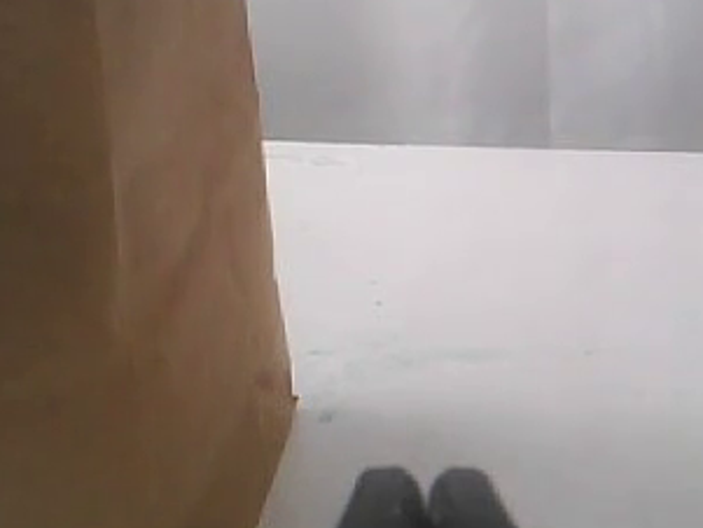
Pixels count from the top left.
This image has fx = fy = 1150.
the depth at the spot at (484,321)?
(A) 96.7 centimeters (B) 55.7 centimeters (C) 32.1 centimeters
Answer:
(B) 55.7 centimeters
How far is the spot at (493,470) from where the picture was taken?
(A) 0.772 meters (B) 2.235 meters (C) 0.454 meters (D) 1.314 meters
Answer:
(C) 0.454 meters
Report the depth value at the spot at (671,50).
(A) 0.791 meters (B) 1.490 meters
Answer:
(A) 0.791 meters
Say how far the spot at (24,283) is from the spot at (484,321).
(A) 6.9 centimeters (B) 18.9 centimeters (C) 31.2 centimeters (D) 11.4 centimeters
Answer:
(C) 31.2 centimeters
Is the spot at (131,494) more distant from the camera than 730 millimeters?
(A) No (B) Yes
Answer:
(A) No
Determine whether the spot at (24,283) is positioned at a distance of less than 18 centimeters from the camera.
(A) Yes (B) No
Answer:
(B) No
